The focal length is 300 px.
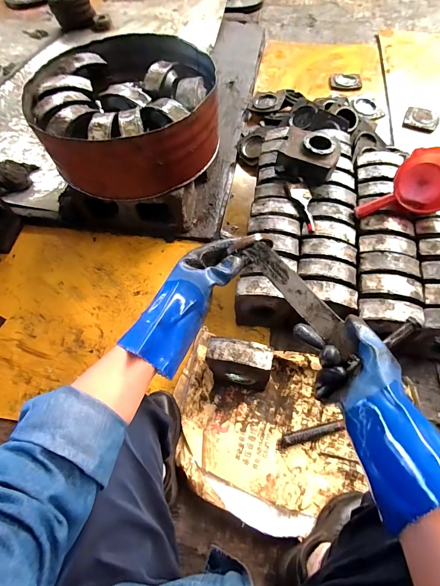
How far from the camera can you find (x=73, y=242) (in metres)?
1.072

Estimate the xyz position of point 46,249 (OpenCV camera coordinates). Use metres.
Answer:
(-0.615, -0.153, 1.062)

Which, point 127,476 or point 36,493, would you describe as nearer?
point 36,493

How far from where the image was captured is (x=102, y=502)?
349mm

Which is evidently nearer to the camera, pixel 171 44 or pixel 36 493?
pixel 36 493

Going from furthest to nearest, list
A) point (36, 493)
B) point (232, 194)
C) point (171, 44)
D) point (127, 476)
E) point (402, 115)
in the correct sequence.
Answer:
point (402, 115) → point (232, 194) → point (171, 44) → point (127, 476) → point (36, 493)

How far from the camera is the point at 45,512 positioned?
25.3cm

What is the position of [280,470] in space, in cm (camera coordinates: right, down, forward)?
(14.5, 42.2, 71.2)

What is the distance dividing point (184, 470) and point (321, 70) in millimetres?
1756

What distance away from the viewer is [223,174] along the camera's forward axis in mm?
1160

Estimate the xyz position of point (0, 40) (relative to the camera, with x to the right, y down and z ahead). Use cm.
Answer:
(-120.0, -137.9, 163.5)

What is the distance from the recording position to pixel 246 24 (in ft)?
5.347

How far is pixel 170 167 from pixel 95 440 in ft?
2.382

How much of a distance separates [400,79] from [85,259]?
5.333 feet

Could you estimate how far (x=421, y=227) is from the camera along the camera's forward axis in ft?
2.756

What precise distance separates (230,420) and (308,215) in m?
0.604

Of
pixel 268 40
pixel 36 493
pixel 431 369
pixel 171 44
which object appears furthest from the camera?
pixel 268 40

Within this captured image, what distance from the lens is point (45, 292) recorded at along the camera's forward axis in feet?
3.223

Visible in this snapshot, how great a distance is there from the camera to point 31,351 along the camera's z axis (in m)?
0.891

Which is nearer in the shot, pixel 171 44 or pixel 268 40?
pixel 171 44

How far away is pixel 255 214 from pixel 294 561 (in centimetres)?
82.2

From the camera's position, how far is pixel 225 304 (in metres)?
0.922

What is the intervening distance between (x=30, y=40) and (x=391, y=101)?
1914 mm
